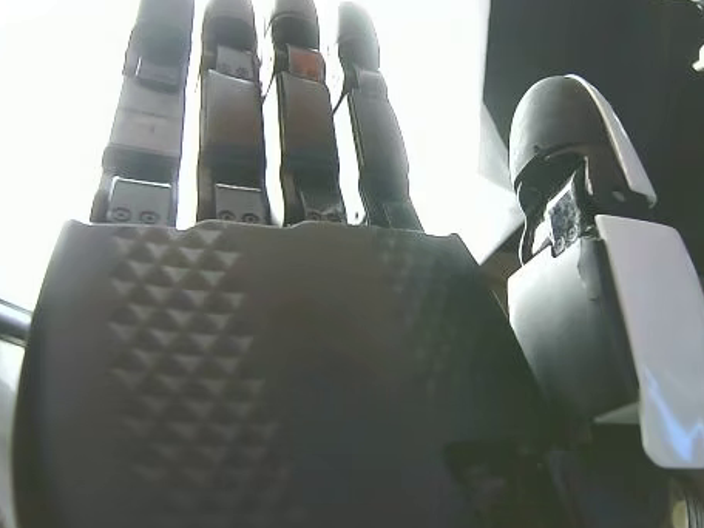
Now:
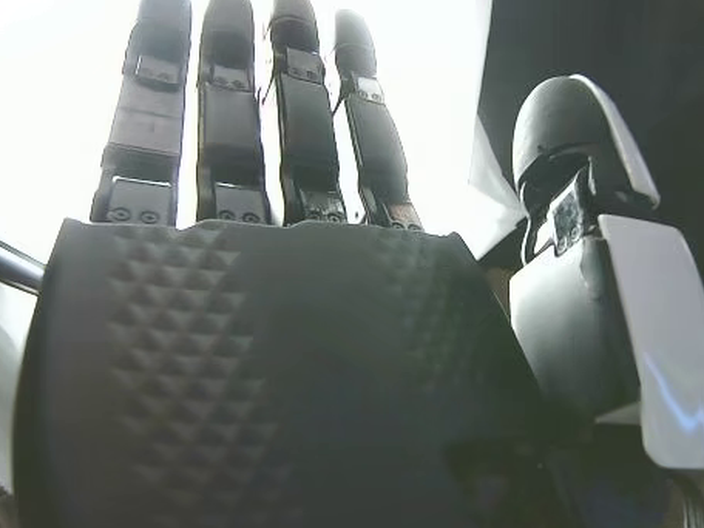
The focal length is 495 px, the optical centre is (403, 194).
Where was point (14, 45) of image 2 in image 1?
out of view
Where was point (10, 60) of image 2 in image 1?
out of view
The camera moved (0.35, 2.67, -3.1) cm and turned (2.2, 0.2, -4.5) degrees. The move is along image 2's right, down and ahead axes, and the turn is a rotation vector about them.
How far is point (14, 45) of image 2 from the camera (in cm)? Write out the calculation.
In image 1: out of view, so can't triangulate
Depth ≈ 33.1 cm
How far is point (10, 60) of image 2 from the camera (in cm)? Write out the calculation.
In image 1: out of view, so can't triangulate
Depth ≈ 33.4 cm
